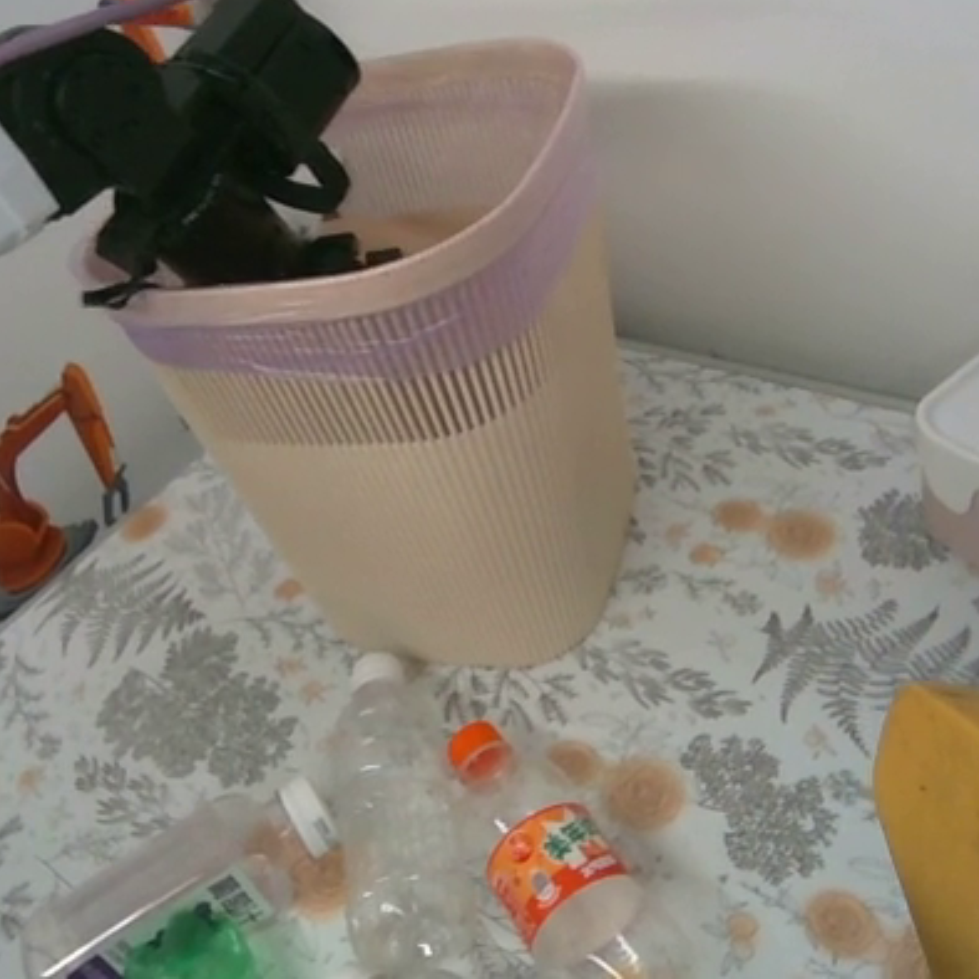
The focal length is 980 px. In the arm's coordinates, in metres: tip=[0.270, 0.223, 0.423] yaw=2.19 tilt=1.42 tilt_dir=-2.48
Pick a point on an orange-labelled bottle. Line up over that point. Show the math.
Orange-labelled bottle: at (557, 880)
Going straight down, the gripper lands: below the picture
Error right in the picture ≈ -0.038 m
Error up in the picture ≈ 0.165 m
Picture right, in the arm's axes = (cos(yaw), sin(yaw)) = (cos(2.19), sin(2.19)) = (-0.580, 0.814)
Picture up, in the arm's axes = (-sin(yaw), cos(yaw)) = (-0.814, -0.580)
Move = error right × picture right + error up × picture up = -0.038 × (-0.580, 0.814) + 0.165 × (-0.814, -0.580) = (-0.112, -0.127) m
Target = tip + move = (0.270, 0.223) + (-0.112, -0.127) = (0.158, 0.096) m
Length of the move = √((-0.112)² + (-0.127)²) = 0.169 m
Lined up before the move (within 0.02 m)? 0.169 ≥ 0.02, so no
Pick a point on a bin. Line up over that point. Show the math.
Bin: at (413, 433)
Going straight down, the gripper lands: below the picture
Error right in the picture ≈ -0.058 m
Error up in the picture ≈ 0.306 m
Picture right, in the arm's axes = (cos(yaw), sin(yaw)) = (cos(2.19), sin(2.19)) = (-0.580, 0.814)
Picture up, in the arm's axes = (-sin(yaw), cos(yaw)) = (-0.814, -0.580)
Move = error right × picture right + error up × picture up = -0.058 × (-0.580, 0.814) + 0.306 × (-0.814, -0.580) = (-0.215, -0.225) m
Target = tip + move = (0.270, 0.223) + (-0.215, -0.225) = (0.055, -0.002) m
Length of the move = √((-0.215)² + (-0.225)²) = 0.311 m
Lined up before the move (within 0.02 m)? 0.311 ≥ 0.02, so no
